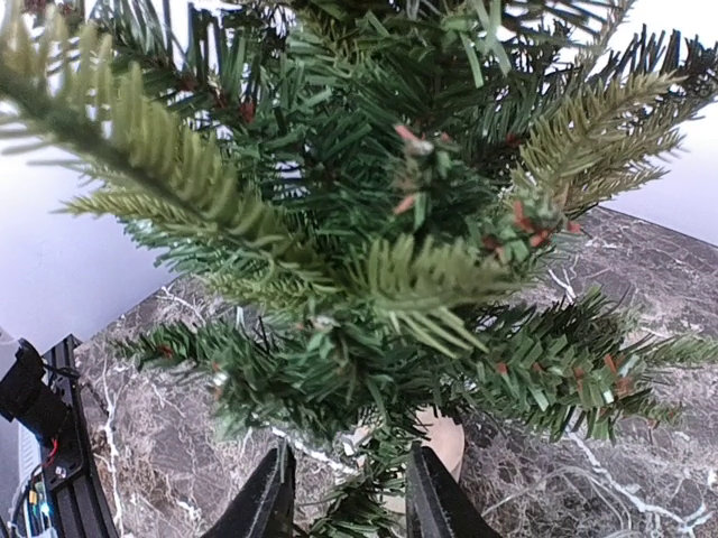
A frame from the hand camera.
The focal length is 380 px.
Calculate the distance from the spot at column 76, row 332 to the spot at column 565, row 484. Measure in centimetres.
72.4 centimetres.
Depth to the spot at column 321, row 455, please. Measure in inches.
11.8 inches.
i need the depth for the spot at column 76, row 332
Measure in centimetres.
55.5 centimetres.
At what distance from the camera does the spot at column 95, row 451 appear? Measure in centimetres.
33.9 centimetres.
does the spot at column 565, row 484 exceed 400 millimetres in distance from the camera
No.
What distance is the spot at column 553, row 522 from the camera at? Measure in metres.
0.205 metres.
